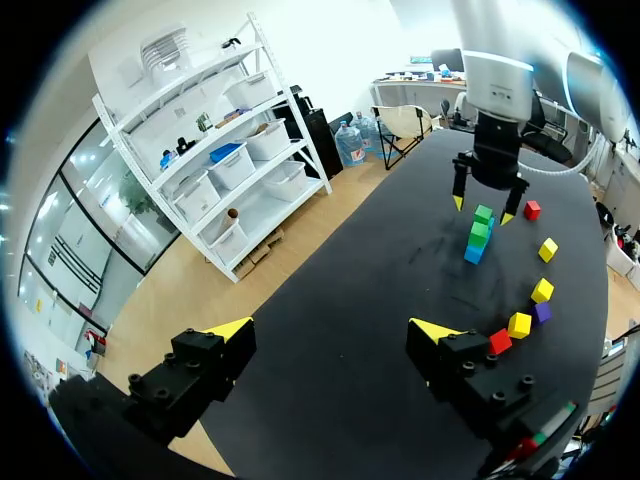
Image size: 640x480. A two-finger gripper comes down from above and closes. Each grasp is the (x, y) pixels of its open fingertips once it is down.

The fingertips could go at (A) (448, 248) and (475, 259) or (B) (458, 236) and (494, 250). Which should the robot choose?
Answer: B

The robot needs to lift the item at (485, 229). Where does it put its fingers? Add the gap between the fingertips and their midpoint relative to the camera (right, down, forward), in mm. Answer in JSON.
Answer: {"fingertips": [[462, 239], [489, 248]], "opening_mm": 54, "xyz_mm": [256, -1, 305]}

